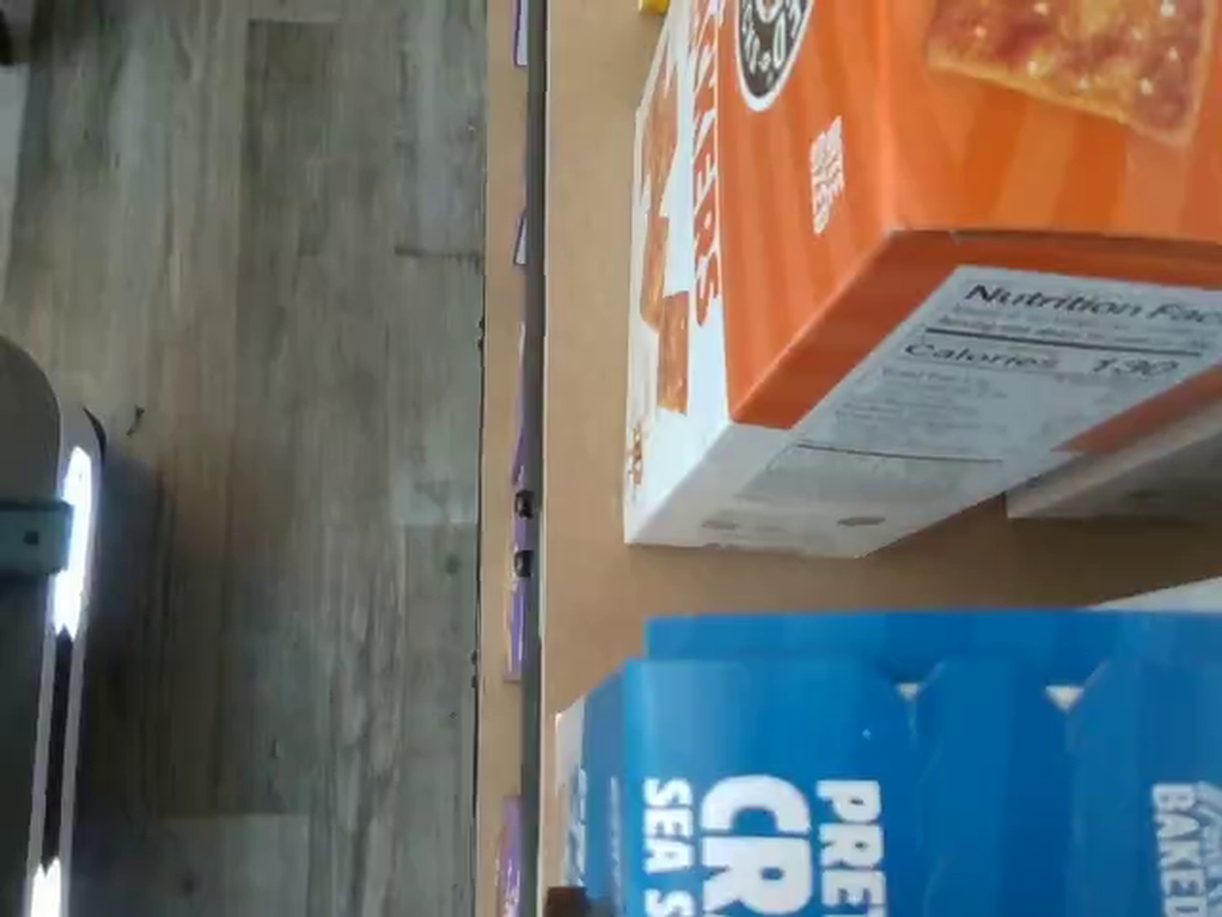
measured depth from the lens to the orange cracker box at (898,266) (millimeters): 142
